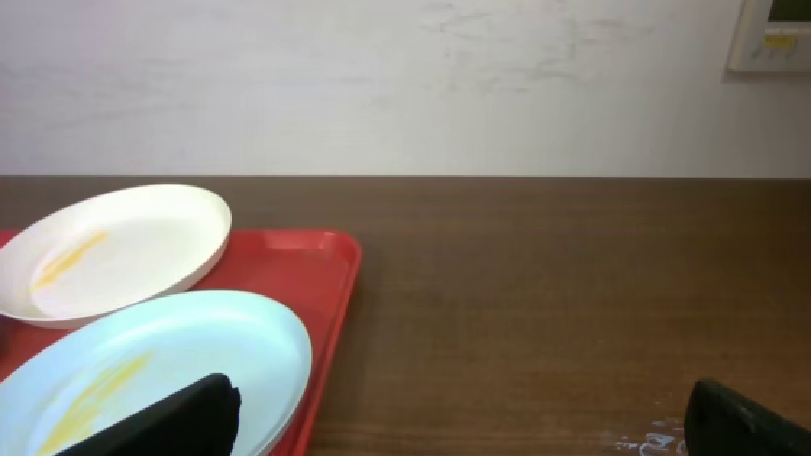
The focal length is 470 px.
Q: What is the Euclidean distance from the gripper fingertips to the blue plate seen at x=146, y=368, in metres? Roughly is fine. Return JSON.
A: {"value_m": 0.32}
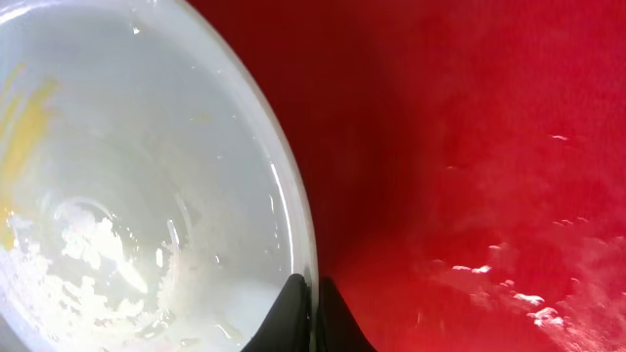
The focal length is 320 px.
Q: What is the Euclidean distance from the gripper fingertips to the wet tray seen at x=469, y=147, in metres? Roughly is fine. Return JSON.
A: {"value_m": 0.06}
